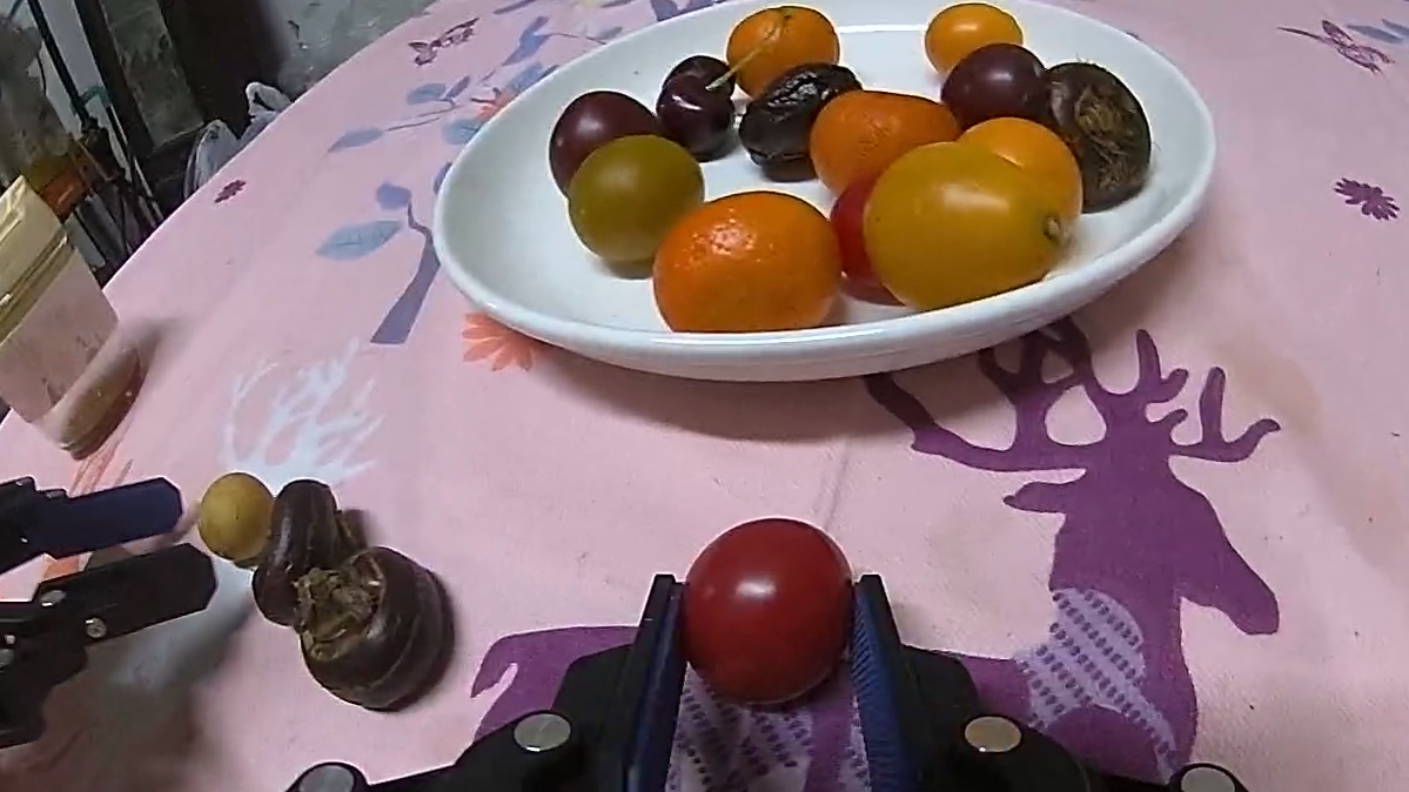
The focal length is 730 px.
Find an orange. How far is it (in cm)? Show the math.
Pixel: (755, 259)
Endpoints: (654, 264), (839, 258)
Span in pixels = √((839 - 654)² + (264 - 258)²) = 185 px
Actual span ≈ 4.1 cm
Distance from the camera = focal length × actual span / span in pixels = 730 × 4.1 / 185 = 16.2 cm
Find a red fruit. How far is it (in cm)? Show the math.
Pixel: (767, 592)
Endpoints: (767, 519), (767, 703)
Span in pixels = 703 - 519 = 184 px
Actual span ≈ 3.1 cm
Distance from the camera = focal length × actual span / span in pixels = 730 × 3.1 / 184 = 12.3 cm
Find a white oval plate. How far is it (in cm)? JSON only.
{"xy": [507, 242], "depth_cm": 21.7}
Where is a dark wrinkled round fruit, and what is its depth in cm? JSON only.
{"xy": [591, 121], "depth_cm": 21.3}
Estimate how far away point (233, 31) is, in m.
1.036
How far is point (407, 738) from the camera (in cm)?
13.0
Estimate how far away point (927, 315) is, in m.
0.131
